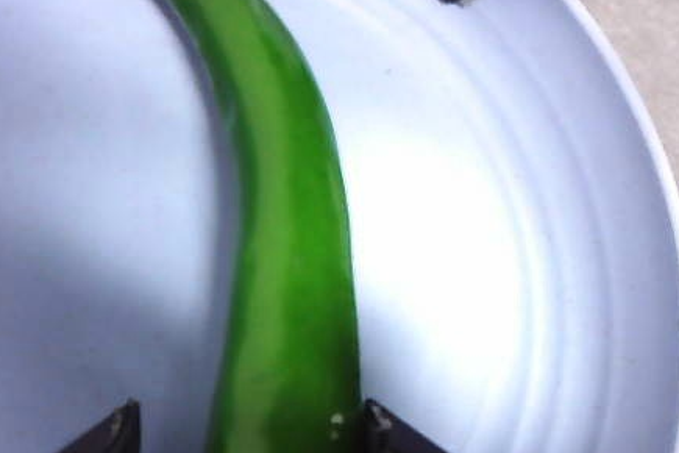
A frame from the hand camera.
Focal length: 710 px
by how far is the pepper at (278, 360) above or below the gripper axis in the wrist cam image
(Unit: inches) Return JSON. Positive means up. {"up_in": 0.4}
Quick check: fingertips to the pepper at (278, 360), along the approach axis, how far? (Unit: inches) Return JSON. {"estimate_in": 0.2}
